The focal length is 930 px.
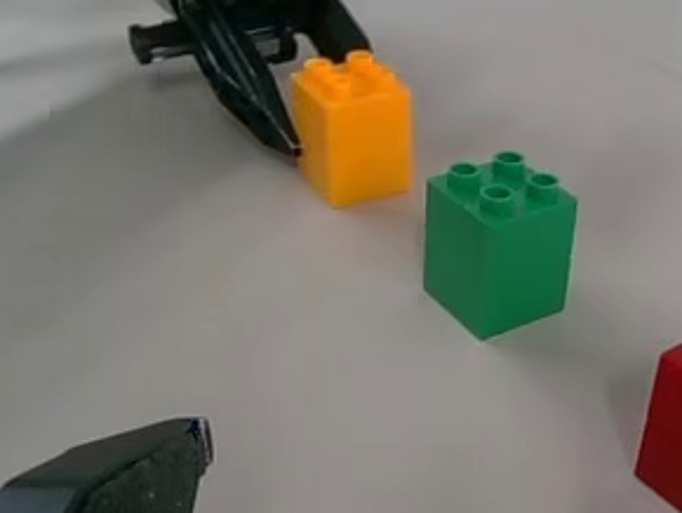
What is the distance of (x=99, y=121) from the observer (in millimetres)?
411

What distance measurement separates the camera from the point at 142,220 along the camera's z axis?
34.0 cm

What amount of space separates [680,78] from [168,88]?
23.7cm

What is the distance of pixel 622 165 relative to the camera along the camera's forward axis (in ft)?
1.183

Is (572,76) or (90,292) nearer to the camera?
(90,292)

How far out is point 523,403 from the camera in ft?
0.809

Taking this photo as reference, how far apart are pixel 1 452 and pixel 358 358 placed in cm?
9.5

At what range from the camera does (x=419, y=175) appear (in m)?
0.359

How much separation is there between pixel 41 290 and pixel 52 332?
0.081 ft

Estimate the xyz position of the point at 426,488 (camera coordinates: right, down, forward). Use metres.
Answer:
(0.021, 0.056, 0.221)

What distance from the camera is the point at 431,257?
11.05 inches

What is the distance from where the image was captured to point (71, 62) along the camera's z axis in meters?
0.462

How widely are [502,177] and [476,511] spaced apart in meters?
0.100

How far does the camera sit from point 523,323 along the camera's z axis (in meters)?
0.274

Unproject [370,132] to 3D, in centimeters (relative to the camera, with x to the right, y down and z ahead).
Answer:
(1.1, -4.2, 32.9)

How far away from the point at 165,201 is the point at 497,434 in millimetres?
166

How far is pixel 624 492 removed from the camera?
0.215m

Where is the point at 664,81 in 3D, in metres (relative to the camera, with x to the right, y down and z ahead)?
(0.153, -0.084, 0.435)

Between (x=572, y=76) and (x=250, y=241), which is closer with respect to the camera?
(x=250, y=241)

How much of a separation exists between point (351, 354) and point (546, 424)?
2.44 inches
